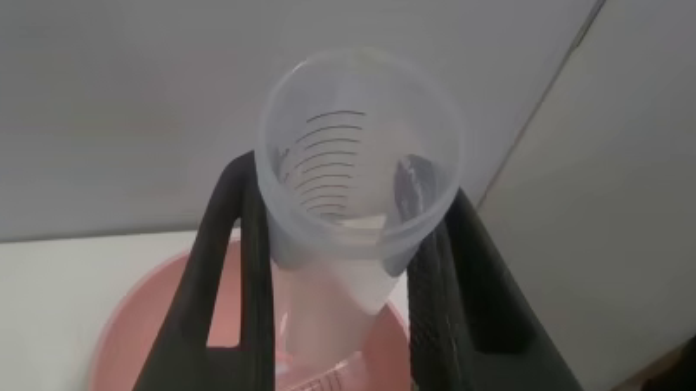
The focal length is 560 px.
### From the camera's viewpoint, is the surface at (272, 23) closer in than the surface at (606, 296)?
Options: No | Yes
Yes

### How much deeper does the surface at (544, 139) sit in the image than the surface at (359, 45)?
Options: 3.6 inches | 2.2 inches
3.6 inches

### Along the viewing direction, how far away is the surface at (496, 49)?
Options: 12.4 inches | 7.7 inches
12.4 inches

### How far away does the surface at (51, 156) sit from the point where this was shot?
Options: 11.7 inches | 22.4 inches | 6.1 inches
11.7 inches

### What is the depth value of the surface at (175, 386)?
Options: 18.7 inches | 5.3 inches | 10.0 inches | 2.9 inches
2.9 inches

